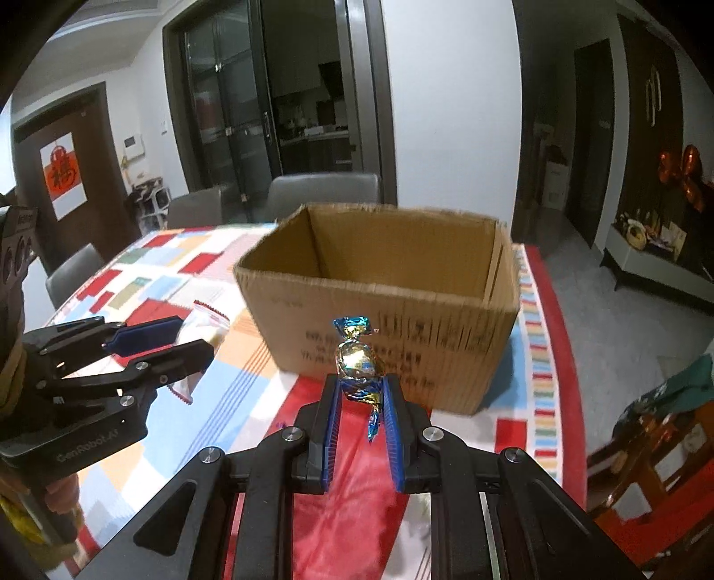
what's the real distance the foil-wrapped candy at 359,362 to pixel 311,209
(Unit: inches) 10.2 inches
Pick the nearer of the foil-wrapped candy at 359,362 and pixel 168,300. the foil-wrapped candy at 359,362
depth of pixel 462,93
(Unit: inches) 34.1 inches
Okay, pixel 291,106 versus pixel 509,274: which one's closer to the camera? pixel 509,274
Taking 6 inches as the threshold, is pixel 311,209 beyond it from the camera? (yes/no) yes
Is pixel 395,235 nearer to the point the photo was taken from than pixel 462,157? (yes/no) yes
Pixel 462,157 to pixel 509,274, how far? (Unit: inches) 45.5 inches
